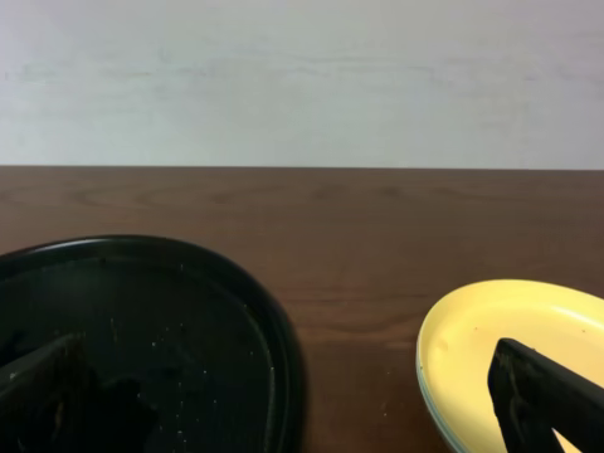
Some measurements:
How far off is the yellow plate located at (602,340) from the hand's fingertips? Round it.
Estimated at 32 cm.
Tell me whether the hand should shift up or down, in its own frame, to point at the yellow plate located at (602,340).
The gripper should go down.
